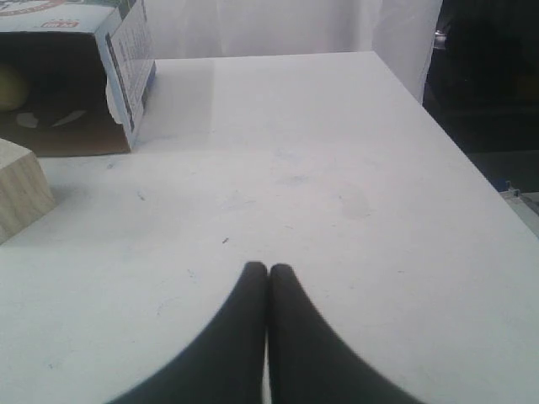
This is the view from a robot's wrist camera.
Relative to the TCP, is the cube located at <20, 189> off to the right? no
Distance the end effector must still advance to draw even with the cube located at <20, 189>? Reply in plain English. Only counting the approach direction, the cube located at <20, 189> is forward of the fingertip plane by 242 millimetres.
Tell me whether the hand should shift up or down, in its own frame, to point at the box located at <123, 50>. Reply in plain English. In the gripper frame, pointing straight at the box located at <123, 50> requires the gripper to move up.
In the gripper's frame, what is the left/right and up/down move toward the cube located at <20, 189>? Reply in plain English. The alignment correction needed for the cube located at <20, 189> in the gripper's frame is 213 millimetres left and 59 millimetres down.
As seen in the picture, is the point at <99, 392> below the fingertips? Yes.
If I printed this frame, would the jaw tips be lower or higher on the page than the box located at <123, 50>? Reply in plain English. The jaw tips are lower in the frame.
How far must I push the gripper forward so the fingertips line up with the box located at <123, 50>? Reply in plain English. The fingertips would draw even with the box located at <123, 50> after a forward move of 394 millimetres.
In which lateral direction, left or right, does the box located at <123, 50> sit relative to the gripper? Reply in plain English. Aligning the TCP with the box located at <123, 50> requires a shift to the left.
